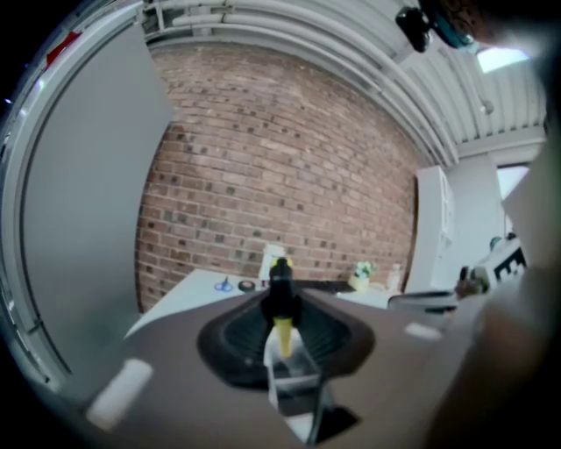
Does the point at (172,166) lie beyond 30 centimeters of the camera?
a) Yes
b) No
a
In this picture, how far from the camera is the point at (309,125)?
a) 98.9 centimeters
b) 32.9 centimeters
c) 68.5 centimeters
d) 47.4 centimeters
c
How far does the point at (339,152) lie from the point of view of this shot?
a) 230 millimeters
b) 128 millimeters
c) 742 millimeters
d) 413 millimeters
c
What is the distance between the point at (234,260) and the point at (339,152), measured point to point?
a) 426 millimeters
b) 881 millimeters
b
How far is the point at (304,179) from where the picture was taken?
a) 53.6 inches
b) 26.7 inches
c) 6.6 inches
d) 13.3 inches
b
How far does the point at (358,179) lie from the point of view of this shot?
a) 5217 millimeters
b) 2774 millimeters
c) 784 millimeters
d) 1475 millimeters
c
